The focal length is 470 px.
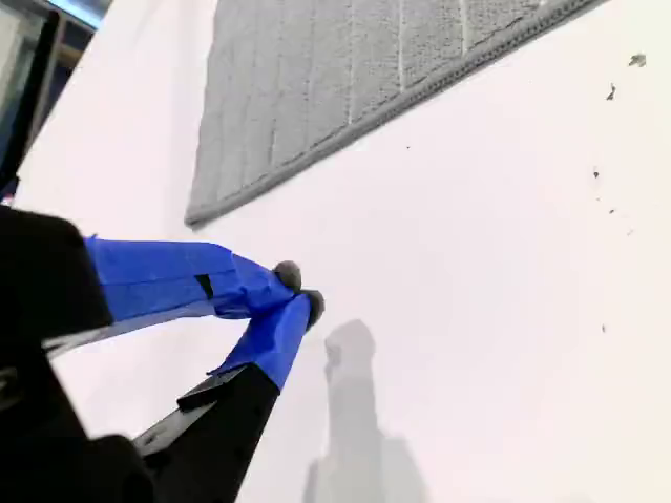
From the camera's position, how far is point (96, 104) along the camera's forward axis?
47.5cm

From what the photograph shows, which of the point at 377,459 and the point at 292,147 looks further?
the point at 292,147

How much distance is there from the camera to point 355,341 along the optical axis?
13.4 centimetres

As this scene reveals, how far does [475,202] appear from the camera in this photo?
4.52 inches

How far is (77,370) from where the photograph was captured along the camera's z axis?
322 mm

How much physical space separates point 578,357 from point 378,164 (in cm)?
8.0

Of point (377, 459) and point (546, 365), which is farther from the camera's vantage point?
point (377, 459)

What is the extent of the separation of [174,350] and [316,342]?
10.2cm

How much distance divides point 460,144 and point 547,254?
39 mm

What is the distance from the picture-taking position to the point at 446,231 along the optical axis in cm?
11.9

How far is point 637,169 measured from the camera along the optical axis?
89 mm

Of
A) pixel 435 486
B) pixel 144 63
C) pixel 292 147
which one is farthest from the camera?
pixel 144 63

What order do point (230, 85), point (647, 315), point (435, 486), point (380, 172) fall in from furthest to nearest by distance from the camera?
point (230, 85) > point (380, 172) > point (435, 486) > point (647, 315)

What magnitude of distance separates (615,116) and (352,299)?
0.08 metres

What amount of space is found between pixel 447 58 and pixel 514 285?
0.07m

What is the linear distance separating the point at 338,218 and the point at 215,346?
0.265 ft

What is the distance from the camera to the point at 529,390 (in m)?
0.10

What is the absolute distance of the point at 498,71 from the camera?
0.12 metres

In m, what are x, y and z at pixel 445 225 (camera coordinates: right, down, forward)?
(0.028, -0.007, 0.120)

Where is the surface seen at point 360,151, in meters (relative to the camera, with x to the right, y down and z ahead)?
(0.008, -0.032, 0.154)

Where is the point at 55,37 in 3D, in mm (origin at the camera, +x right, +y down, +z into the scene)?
(-649, -496, 1104)

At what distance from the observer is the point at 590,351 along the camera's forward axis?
8.8cm

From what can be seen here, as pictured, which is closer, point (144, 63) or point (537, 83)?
point (537, 83)
